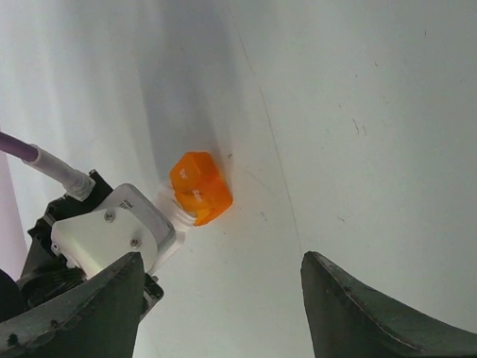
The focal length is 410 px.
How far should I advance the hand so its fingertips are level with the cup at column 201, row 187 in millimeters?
Approx. 147 mm

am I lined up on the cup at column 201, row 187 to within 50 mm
No

